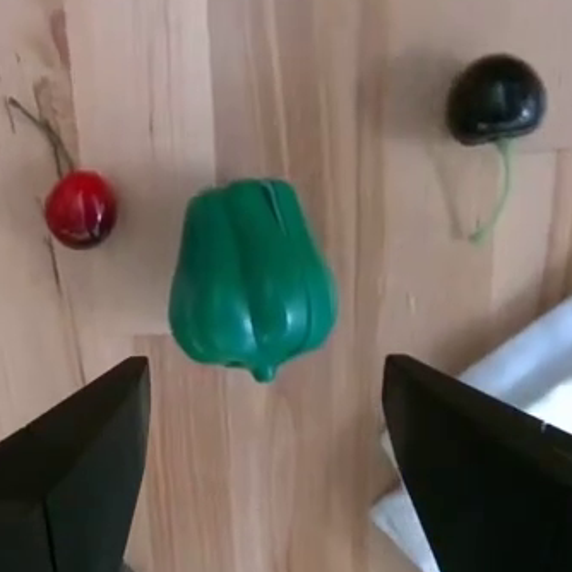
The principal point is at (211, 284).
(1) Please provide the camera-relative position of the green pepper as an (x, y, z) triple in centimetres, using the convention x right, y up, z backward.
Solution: (0.8, -0.3, -14.3)
